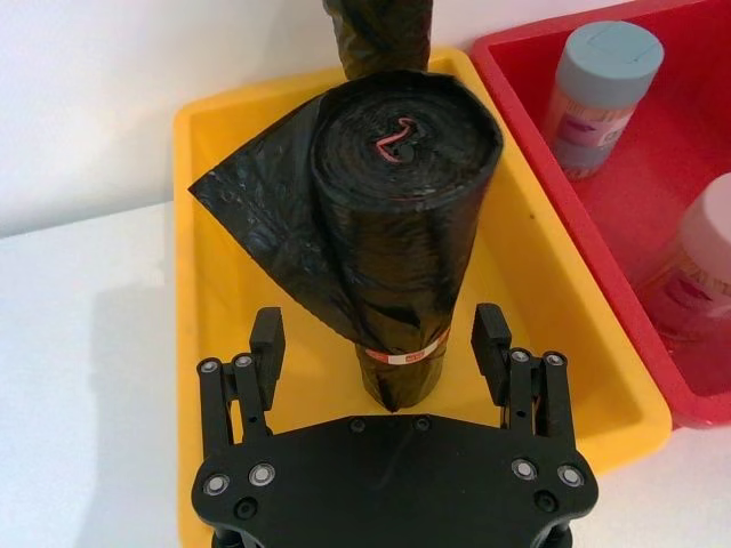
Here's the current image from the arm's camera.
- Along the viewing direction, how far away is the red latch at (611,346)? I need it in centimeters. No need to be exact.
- No red latch in view, so I can't say.
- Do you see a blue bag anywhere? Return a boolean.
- false
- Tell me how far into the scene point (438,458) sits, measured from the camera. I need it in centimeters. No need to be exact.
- 10 centimeters
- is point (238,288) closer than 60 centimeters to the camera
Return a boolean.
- true
